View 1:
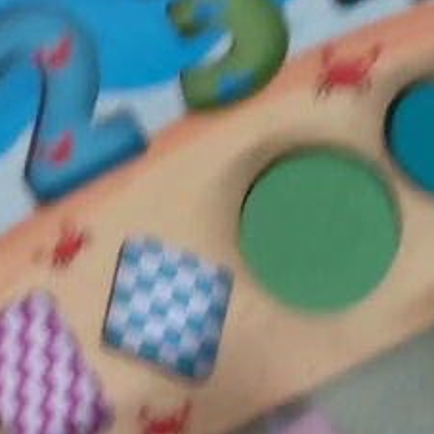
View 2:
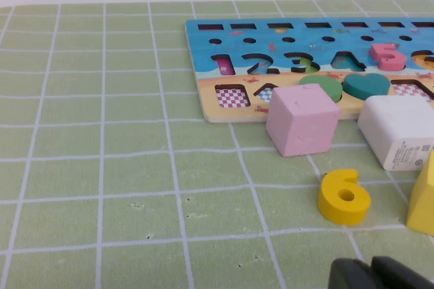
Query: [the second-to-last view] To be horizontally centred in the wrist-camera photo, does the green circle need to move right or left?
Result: Left.
